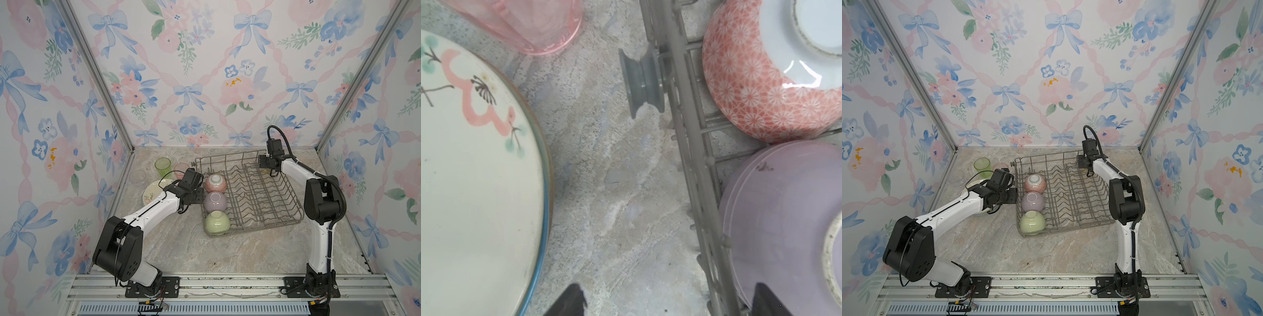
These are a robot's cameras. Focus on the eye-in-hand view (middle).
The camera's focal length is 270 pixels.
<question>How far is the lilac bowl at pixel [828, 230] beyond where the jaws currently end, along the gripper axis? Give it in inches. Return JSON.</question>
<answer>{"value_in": 1.2}</answer>
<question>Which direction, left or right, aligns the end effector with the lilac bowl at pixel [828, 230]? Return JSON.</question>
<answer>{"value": "right"}</answer>
